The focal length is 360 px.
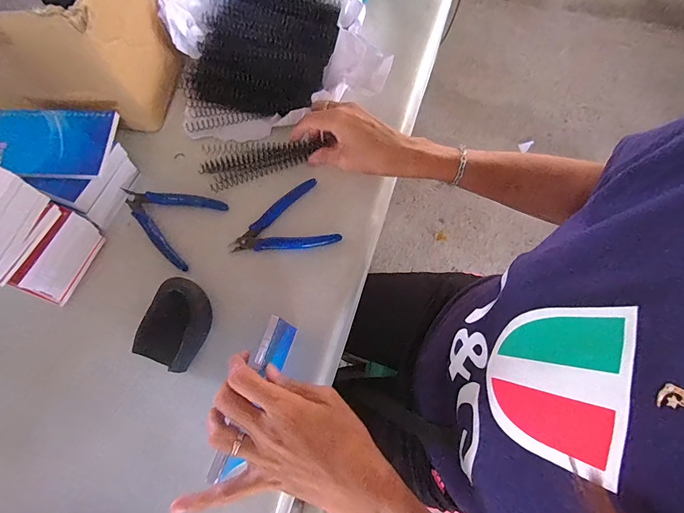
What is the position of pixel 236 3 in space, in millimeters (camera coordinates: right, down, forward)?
(-136, -327, 468)

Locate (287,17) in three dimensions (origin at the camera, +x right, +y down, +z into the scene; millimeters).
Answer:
(-69, -303, 459)

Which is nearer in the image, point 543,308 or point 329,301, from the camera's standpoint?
point 543,308

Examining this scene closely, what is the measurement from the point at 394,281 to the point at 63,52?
51.8 cm

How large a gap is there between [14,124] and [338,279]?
1.263ft

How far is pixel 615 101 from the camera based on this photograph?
4.407 feet

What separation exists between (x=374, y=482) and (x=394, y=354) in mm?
354

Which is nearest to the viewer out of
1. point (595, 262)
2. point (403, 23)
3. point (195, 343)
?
point (595, 262)

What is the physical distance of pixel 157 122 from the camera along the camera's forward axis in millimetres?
453

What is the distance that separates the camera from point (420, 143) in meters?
0.376

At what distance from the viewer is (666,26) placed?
1440 mm

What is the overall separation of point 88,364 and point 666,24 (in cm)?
215.7

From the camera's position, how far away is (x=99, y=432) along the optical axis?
0.350 m

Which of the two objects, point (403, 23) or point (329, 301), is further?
point (403, 23)

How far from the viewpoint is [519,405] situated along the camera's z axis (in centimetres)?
25.7

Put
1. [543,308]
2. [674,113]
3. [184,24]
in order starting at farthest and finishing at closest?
[674,113] → [184,24] → [543,308]

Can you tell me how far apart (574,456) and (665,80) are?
175.8cm

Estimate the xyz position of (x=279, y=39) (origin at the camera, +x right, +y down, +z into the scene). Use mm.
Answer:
(-78, -272, 453)

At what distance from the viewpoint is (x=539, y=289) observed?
274 mm

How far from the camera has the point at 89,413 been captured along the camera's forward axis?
35.5 centimetres

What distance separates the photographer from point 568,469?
20.6 centimetres

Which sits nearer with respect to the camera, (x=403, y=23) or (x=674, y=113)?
(x=403, y=23)

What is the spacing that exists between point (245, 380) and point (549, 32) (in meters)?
1.766
